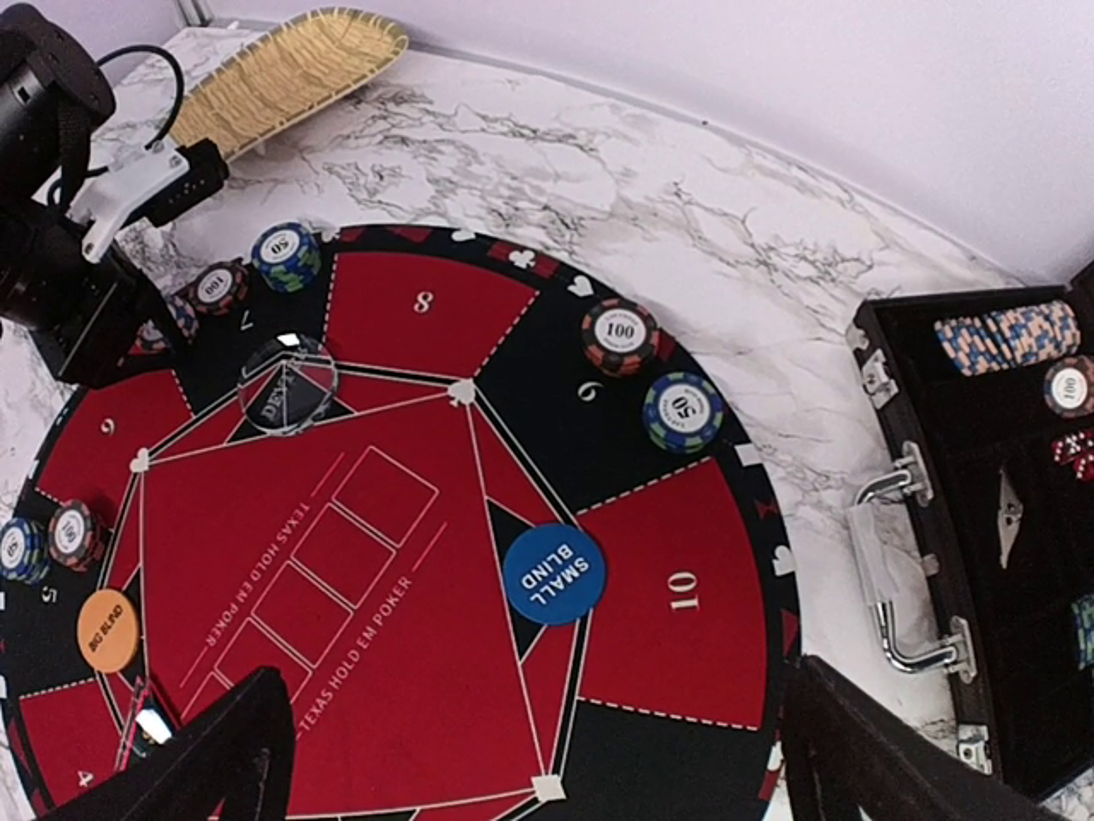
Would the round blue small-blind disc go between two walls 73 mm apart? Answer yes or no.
yes

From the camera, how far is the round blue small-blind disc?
The round blue small-blind disc has a depth from the camera of 269 mm.

